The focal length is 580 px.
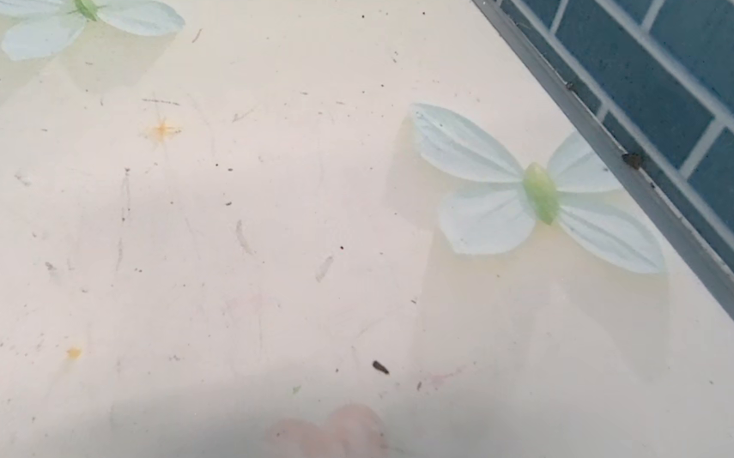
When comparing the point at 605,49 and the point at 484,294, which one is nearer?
the point at 484,294

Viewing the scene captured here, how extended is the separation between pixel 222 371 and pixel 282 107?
12.7 centimetres

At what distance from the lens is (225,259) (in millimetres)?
206

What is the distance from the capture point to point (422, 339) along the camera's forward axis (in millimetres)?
201

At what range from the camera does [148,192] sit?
0.720 ft

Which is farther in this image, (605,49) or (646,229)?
(605,49)

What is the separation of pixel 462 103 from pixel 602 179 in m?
0.069

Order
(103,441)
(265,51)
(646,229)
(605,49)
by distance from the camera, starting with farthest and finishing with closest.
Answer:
1. (605,49)
2. (265,51)
3. (646,229)
4. (103,441)

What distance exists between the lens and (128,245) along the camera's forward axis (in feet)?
0.665

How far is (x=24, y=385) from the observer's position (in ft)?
0.542

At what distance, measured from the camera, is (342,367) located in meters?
0.188

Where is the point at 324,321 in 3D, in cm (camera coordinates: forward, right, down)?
(19.8, -1.5, 3.0)

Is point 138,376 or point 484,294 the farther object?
point 484,294

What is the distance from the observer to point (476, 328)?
0.207 meters

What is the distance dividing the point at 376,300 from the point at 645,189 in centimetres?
19.0

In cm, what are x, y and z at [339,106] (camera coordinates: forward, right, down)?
(27.0, -1.4, -5.2)

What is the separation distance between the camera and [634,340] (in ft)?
0.711

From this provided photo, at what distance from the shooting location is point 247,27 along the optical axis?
0.298m

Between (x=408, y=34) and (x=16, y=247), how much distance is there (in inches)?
8.48

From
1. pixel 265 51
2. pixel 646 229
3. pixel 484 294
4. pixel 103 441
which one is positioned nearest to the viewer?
pixel 103 441

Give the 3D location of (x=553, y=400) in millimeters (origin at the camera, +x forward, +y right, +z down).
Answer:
(195, 58, 52)

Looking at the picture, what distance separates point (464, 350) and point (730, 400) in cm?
8.7

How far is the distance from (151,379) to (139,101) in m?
0.130
